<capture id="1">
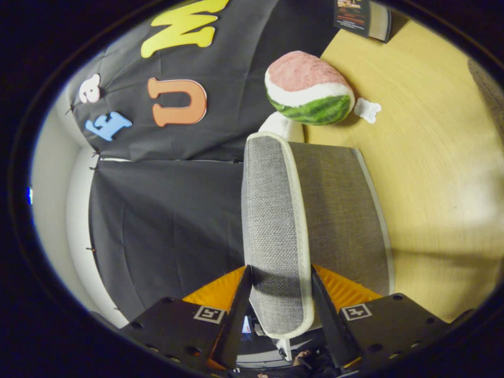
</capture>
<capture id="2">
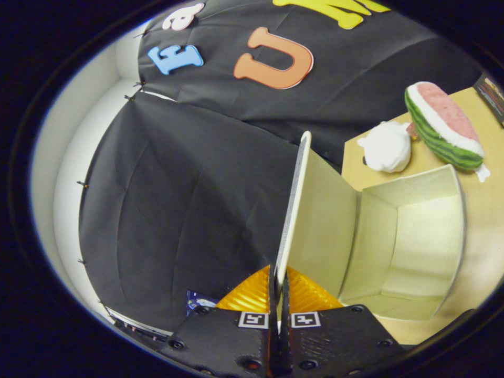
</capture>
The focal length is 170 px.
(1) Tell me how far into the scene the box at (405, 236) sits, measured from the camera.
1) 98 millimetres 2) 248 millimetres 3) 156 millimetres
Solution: 2) 248 millimetres
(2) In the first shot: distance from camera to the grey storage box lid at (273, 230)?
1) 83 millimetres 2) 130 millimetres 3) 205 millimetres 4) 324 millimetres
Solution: 2) 130 millimetres
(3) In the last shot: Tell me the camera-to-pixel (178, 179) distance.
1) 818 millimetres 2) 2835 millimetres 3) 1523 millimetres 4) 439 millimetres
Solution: 1) 818 millimetres
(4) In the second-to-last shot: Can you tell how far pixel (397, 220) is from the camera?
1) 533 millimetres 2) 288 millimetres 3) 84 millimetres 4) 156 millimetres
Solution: 4) 156 millimetres
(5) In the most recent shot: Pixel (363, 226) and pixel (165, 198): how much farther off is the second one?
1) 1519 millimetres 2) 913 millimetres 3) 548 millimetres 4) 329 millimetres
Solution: 3) 548 millimetres
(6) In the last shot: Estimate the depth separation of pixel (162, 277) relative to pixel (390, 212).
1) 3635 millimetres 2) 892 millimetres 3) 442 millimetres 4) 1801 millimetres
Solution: 3) 442 millimetres
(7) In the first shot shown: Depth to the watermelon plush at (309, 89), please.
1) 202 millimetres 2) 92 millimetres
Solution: 1) 202 millimetres
